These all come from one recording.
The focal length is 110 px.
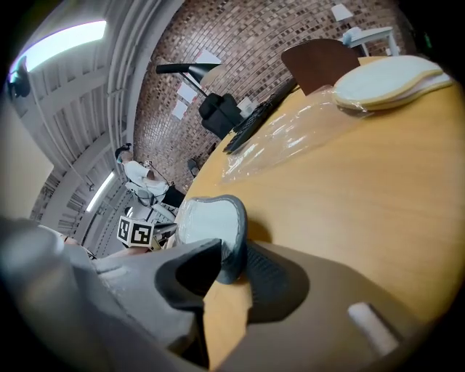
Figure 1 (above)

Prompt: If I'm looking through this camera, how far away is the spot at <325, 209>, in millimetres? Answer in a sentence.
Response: That's 79 mm.

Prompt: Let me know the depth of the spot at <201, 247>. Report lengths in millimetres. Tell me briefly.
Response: Looks like 80 mm.

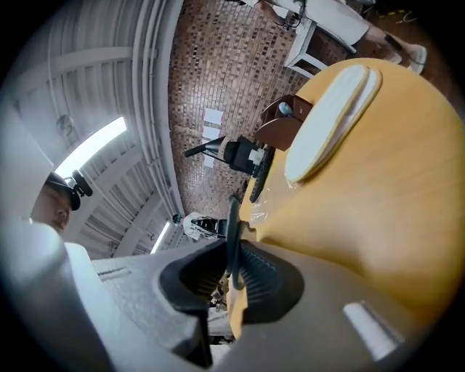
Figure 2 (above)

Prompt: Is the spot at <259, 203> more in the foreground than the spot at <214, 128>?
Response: yes

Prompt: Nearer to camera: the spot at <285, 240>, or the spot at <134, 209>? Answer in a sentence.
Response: It looks like the spot at <285, 240> is nearer.

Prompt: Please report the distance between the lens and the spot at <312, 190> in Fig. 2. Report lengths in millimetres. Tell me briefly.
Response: Around 172 mm.

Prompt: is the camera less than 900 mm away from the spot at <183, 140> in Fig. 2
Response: no

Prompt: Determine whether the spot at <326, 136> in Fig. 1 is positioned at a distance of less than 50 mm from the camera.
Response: no

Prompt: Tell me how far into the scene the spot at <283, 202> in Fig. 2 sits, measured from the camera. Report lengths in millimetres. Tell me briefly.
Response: Roughly 267 mm.

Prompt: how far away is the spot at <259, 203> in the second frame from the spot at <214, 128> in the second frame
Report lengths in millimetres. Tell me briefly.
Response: Approximately 1676 mm.

